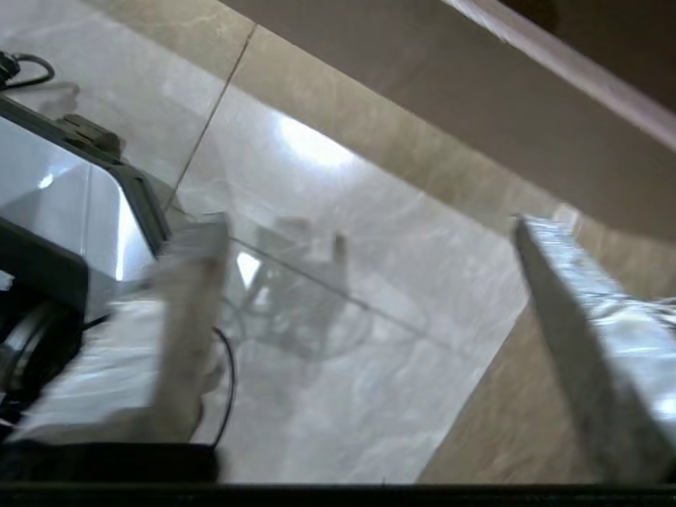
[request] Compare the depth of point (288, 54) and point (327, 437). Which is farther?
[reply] point (327, 437)
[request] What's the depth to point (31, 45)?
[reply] 21.6 inches
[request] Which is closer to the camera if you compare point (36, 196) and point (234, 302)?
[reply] point (36, 196)
